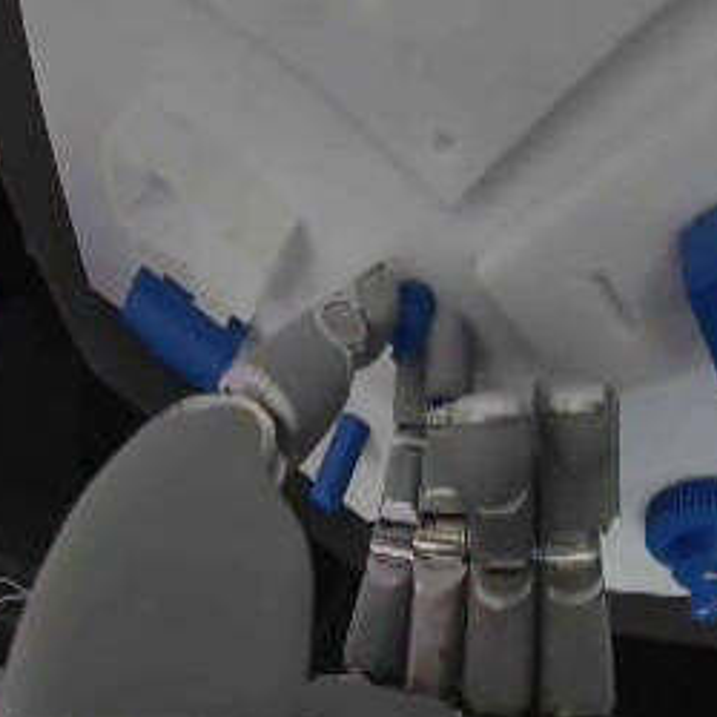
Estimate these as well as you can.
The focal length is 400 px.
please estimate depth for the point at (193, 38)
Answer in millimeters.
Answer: Depth: 93 mm.
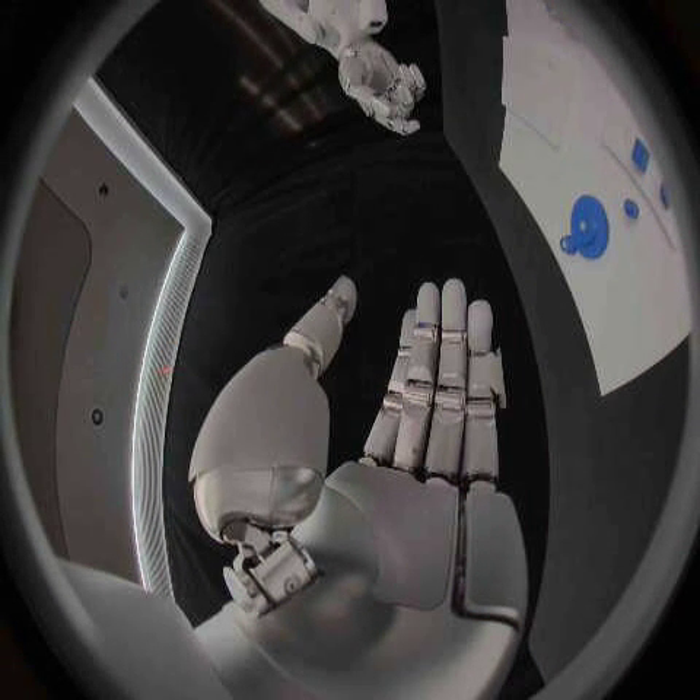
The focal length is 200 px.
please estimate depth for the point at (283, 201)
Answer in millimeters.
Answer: Depth: 1066 mm.
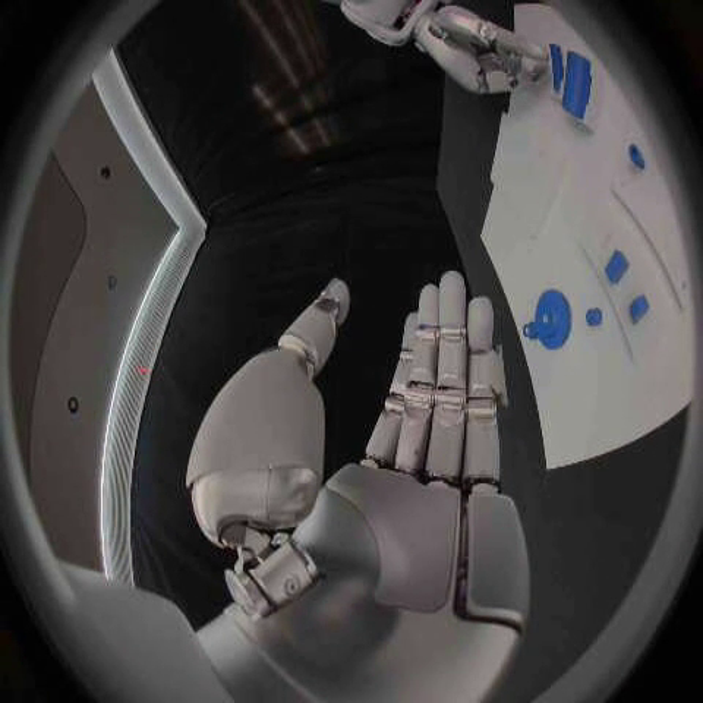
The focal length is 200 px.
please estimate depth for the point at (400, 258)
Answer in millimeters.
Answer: Depth: 846 mm.
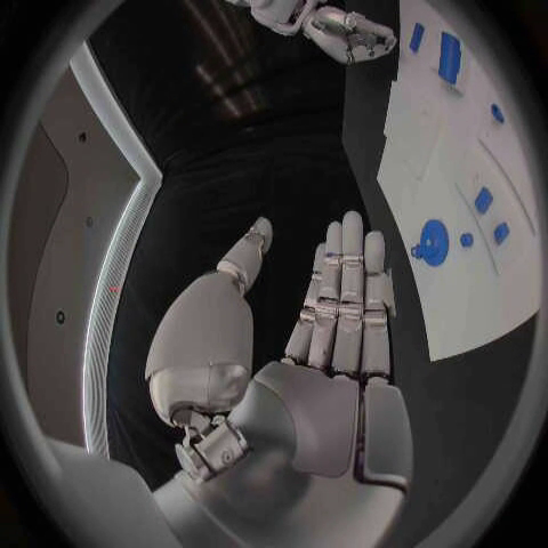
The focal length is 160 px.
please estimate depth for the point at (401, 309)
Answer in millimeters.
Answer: Depth: 297 mm.
